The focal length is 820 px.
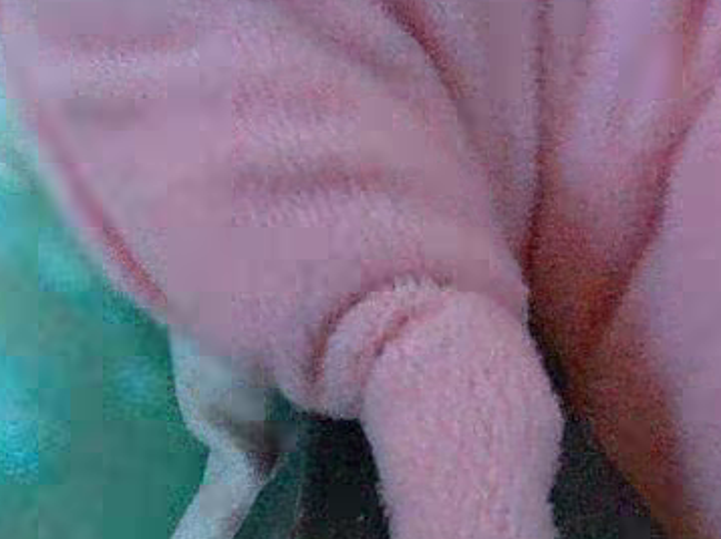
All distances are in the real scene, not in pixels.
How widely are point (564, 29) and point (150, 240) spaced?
5.4 centimetres

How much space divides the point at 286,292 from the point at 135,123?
2.1 cm

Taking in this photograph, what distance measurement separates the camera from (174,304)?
70 millimetres

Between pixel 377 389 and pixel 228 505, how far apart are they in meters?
0.02

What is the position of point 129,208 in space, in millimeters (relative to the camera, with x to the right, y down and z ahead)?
(-20, -5, 71)

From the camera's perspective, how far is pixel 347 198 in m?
0.07

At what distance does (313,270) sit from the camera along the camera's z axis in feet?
0.21

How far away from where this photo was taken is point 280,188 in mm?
67

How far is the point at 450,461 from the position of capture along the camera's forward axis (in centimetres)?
5.9

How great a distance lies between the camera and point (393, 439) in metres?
0.06

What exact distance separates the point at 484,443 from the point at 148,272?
0.03 m

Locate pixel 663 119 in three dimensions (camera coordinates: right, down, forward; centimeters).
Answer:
(3.3, -1.6, 9.0)

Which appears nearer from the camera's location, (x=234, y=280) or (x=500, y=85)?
(x=234, y=280)

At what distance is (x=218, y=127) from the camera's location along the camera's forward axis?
7.1 centimetres

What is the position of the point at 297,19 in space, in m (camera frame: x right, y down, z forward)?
(-0.006, -0.022, 0.076)

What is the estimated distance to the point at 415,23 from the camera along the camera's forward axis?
8.3 centimetres

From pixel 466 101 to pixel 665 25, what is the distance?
25 millimetres

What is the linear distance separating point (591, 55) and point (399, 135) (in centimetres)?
3.3

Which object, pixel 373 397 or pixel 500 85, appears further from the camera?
pixel 500 85

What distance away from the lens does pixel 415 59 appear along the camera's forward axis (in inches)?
3.14
